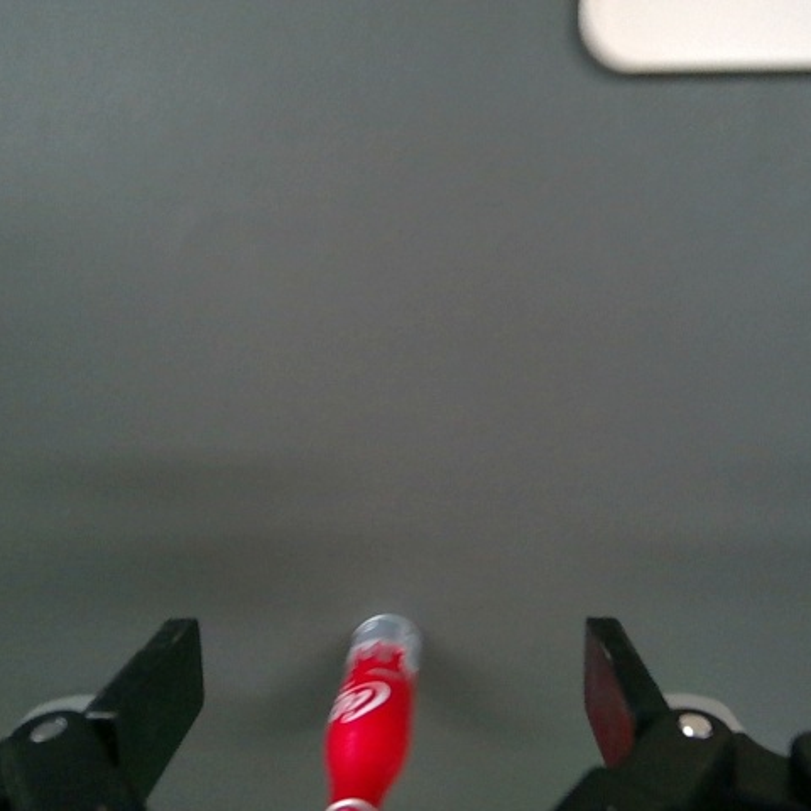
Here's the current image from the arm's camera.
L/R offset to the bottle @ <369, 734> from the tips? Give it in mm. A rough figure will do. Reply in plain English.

Close to 26 mm to the left.

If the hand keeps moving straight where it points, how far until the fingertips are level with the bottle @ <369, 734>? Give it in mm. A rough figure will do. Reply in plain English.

211 mm from the fingertips.

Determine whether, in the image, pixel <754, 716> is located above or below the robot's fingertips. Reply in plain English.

In the image, pixel <754, 716> is below the robot's fingertips.

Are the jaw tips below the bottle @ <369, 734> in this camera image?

No.

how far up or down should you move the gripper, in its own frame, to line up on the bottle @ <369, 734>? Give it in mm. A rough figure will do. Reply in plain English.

Shift 171 mm down to line up.

